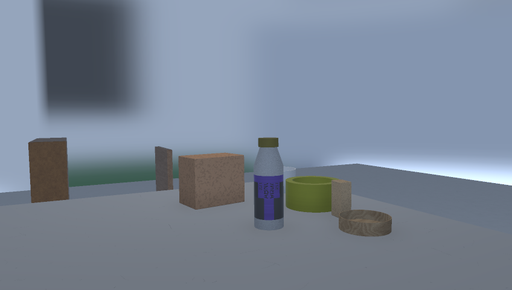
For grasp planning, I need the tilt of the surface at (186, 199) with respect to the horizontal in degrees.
90
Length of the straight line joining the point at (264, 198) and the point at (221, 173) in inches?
6.9
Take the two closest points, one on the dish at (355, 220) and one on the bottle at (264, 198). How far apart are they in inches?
3.2
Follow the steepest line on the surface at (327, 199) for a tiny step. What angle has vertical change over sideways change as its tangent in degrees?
90
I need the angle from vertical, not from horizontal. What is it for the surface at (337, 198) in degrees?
0
